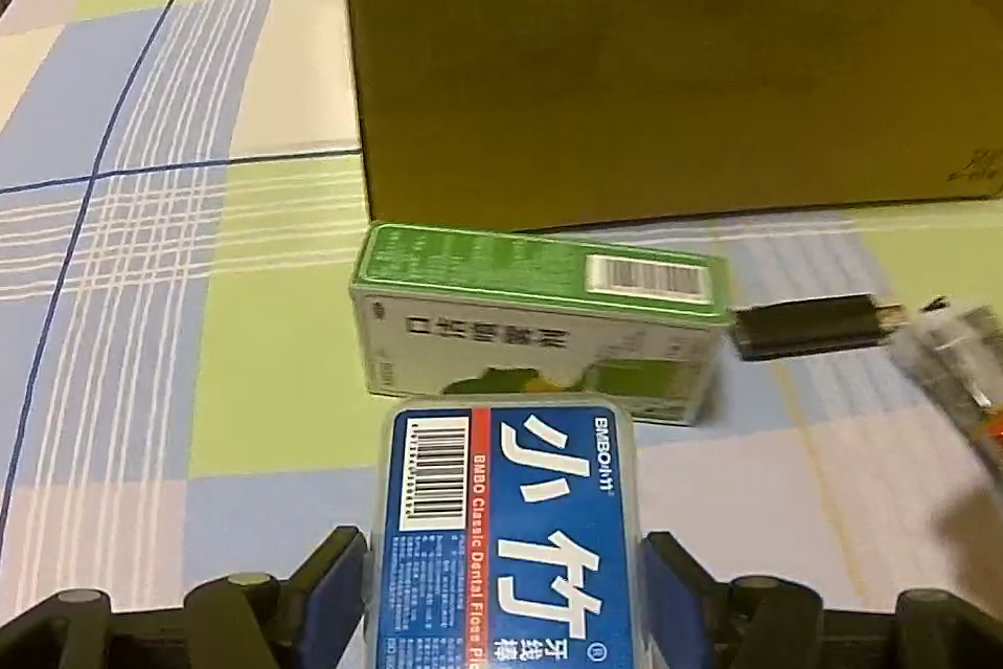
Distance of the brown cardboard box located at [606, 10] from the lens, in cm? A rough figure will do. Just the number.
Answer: 24
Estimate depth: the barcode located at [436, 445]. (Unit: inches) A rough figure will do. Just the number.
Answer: 6
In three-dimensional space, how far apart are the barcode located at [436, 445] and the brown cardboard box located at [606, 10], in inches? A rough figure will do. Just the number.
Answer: 6
